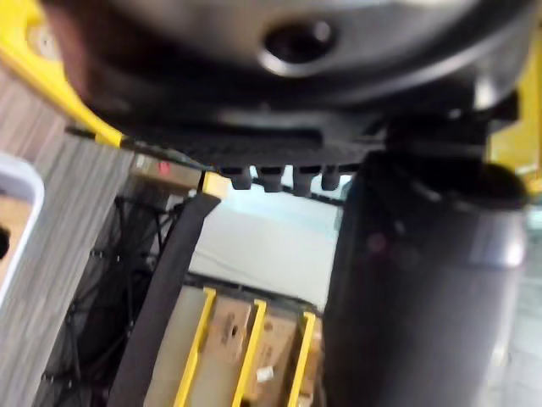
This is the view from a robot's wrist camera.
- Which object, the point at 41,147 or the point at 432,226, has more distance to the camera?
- the point at 41,147
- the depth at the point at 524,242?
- approx. 46 mm
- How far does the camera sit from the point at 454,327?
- approx. 46 mm
